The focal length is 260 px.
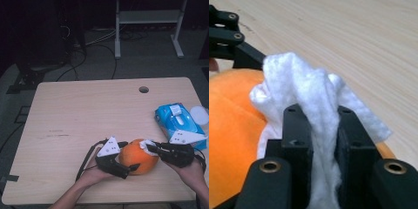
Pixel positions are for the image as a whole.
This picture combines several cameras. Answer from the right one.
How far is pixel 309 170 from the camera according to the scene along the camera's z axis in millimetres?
75

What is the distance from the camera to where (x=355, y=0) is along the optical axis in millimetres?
482

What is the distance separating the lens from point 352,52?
1.180 ft

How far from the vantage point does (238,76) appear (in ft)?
0.427

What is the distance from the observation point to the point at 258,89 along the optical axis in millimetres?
117

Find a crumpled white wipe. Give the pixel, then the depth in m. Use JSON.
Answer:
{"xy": [305, 88], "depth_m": 0.099}

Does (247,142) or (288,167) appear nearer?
(288,167)

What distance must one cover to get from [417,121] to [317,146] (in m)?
0.208

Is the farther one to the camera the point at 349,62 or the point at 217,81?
the point at 349,62

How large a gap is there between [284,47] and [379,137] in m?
0.284

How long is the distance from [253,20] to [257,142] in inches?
14.63

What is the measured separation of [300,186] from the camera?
0.074m

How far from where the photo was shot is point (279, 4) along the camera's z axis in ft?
1.571

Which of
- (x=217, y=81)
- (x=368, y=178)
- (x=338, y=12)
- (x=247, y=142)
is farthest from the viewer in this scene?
(x=338, y=12)

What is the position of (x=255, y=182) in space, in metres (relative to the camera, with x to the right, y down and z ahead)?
(-0.014, 0.018, 0.061)

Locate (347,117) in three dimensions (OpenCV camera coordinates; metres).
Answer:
(0.012, 0.005, 0.095)

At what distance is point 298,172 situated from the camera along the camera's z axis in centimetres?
7.3

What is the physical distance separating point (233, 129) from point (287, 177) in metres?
0.046
